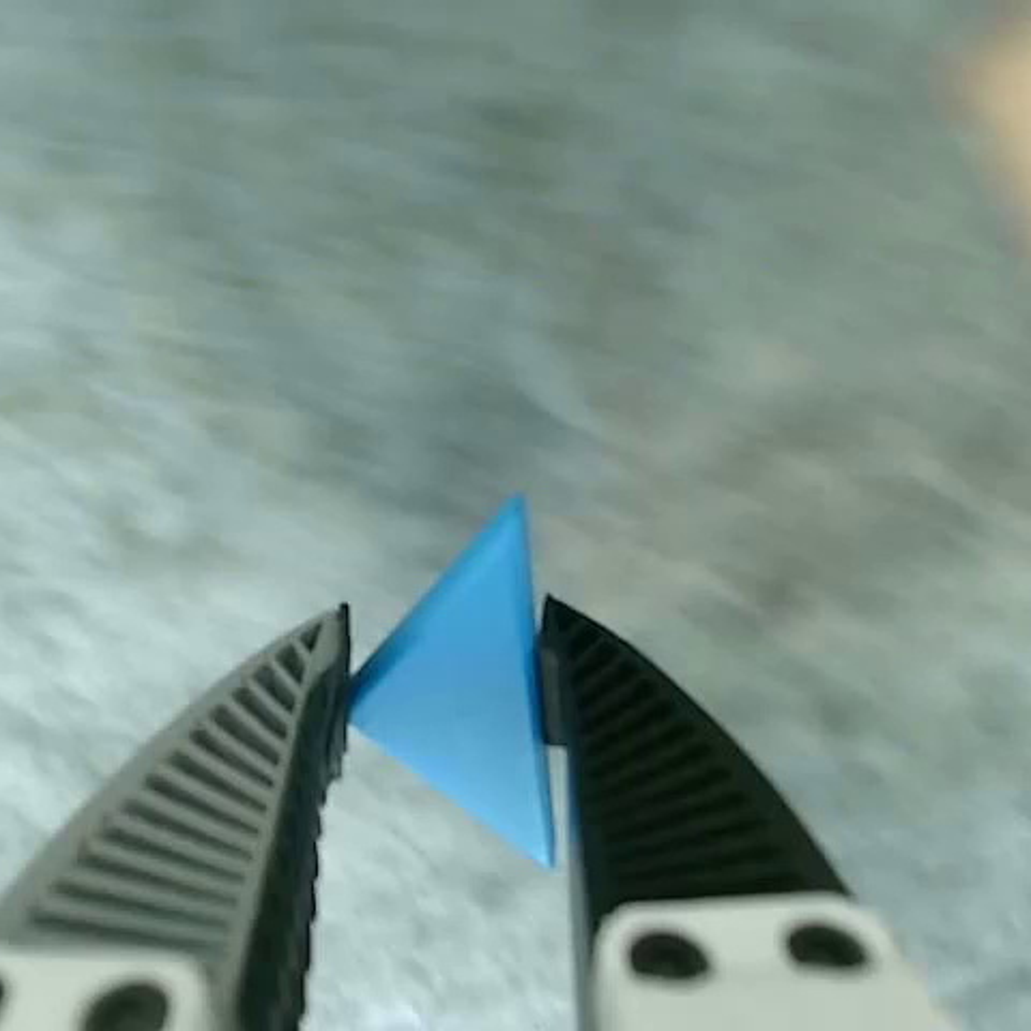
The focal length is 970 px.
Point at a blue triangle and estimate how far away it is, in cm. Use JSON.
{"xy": [445, 699], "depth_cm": 11.8}
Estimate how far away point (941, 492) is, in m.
0.145
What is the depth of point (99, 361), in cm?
11.7
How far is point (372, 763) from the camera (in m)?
0.169
